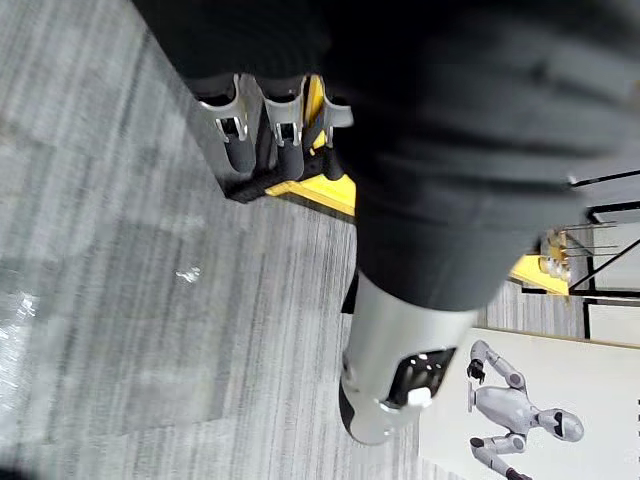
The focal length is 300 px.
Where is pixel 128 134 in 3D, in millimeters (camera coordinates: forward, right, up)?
(542, -360, 204)

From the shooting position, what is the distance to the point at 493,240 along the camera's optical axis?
7.1cm

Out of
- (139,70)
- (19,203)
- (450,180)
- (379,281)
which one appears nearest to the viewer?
(450,180)

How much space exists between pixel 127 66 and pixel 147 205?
0.25 metres

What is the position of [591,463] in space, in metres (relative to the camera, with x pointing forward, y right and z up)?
(0.677, 0.608, -0.499)

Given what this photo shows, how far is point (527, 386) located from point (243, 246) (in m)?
0.84

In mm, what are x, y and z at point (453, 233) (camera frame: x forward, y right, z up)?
(70, 29, 3)

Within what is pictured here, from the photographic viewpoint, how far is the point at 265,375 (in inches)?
25.93

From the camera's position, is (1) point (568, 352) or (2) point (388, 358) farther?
(1) point (568, 352)

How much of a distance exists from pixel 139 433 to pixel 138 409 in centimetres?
3.9

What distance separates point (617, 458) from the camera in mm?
644

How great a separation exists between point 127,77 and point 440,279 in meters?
0.68

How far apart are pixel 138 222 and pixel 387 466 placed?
2.924 ft

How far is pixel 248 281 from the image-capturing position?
0.66 meters

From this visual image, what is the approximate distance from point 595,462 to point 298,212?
90.8 cm

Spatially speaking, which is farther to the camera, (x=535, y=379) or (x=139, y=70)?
(x=535, y=379)

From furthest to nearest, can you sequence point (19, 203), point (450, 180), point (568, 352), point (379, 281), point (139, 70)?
point (568, 352) > point (139, 70) > point (19, 203) > point (379, 281) > point (450, 180)

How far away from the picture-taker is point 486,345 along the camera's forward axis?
93.4cm

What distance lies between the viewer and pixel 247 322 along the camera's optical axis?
2.116 feet

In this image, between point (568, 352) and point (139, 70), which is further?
point (568, 352)

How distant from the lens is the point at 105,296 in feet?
1.61

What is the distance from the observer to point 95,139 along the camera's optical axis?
512 millimetres

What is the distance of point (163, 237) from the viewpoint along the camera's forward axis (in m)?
0.56
